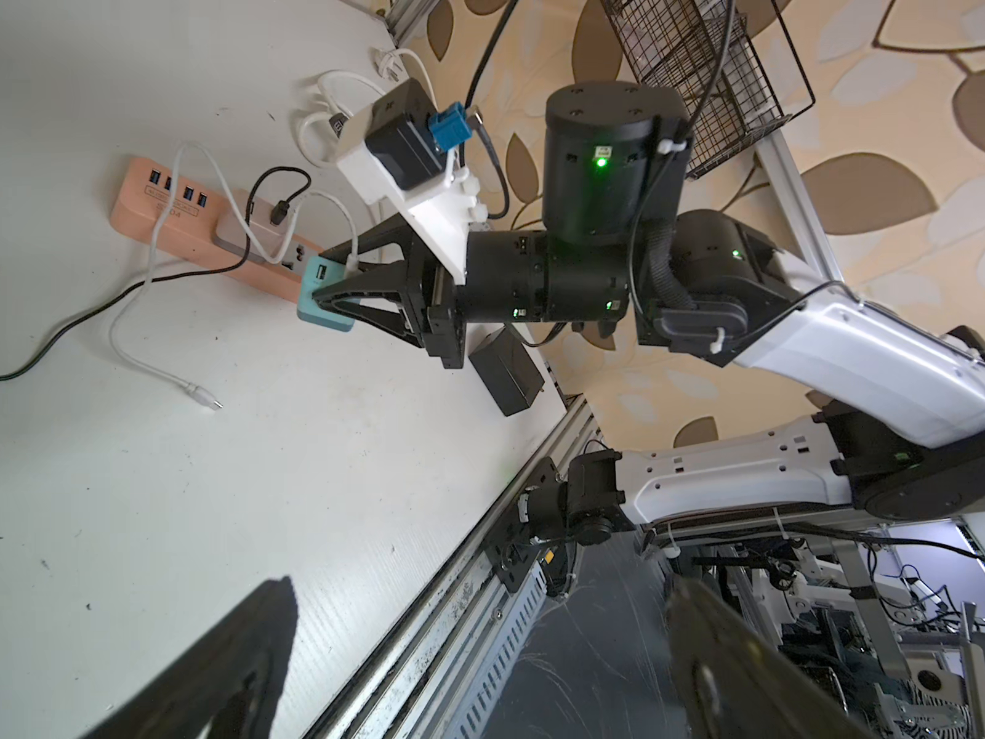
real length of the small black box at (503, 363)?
105 mm.
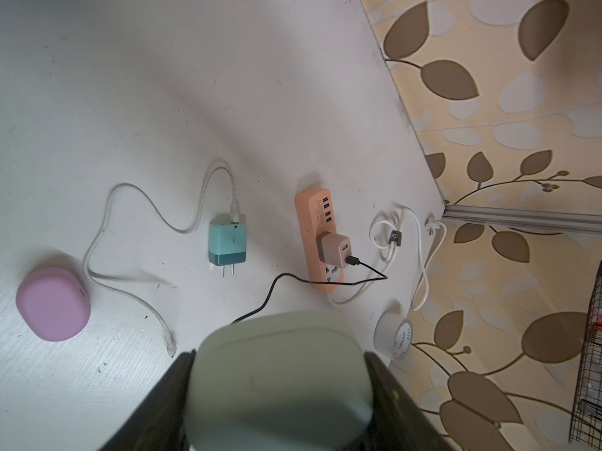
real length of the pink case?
59 mm.
